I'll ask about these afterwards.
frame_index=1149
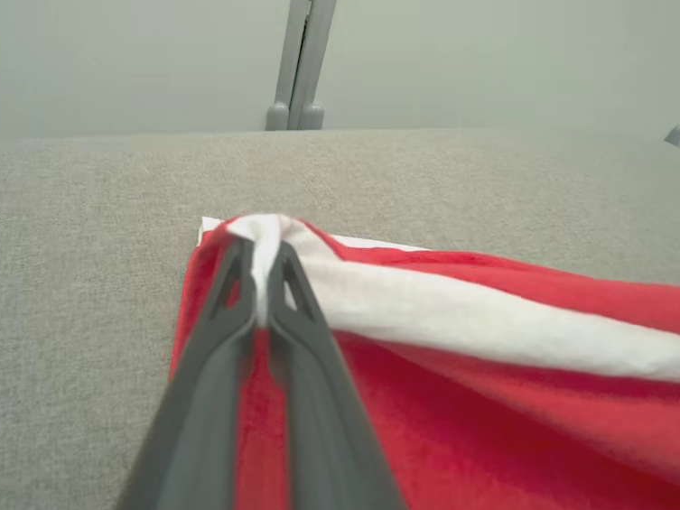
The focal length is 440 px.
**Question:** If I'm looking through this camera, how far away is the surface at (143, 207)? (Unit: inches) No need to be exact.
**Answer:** about 11 inches

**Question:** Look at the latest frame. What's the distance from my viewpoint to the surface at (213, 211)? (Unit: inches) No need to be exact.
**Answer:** about 11 inches

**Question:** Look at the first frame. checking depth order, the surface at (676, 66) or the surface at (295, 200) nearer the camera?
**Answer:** the surface at (295, 200)

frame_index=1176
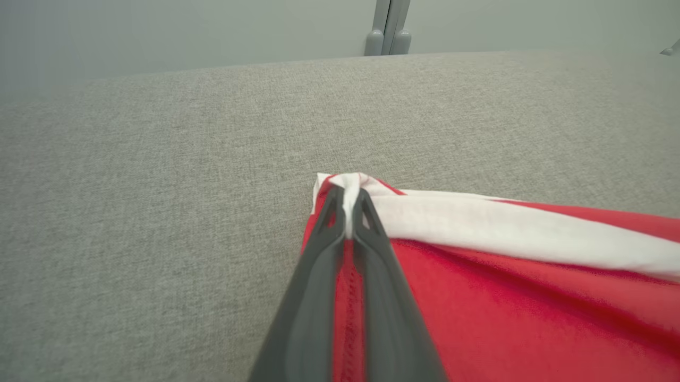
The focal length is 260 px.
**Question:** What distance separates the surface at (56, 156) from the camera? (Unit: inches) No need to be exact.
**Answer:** about 6 inches

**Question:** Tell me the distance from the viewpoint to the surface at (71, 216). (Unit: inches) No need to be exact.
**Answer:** about 5 inches

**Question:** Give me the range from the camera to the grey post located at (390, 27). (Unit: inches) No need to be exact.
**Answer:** about 22 inches

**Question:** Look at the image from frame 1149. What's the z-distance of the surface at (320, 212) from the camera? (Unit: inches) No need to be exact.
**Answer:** about 12 inches

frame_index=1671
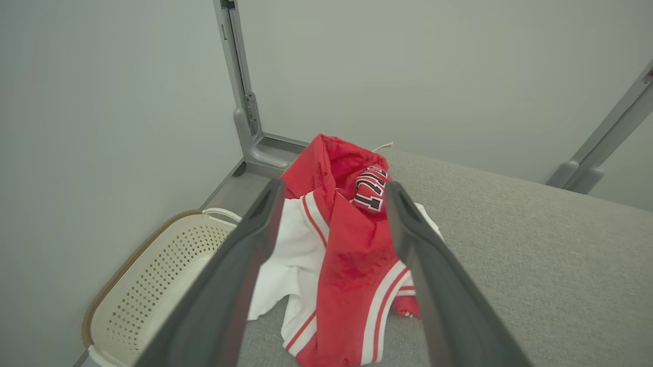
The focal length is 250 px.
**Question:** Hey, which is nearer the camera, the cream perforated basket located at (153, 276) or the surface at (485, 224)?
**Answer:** the surface at (485, 224)

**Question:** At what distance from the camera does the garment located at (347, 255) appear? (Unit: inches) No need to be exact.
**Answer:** about 9 inches

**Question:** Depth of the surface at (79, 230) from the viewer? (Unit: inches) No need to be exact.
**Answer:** about 15 inches

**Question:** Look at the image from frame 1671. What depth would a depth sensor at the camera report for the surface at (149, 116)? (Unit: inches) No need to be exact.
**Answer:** about 18 inches

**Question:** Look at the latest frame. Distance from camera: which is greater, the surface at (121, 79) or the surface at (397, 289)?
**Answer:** the surface at (121, 79)

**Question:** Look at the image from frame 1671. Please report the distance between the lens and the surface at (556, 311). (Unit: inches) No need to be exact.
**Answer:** about 9 inches

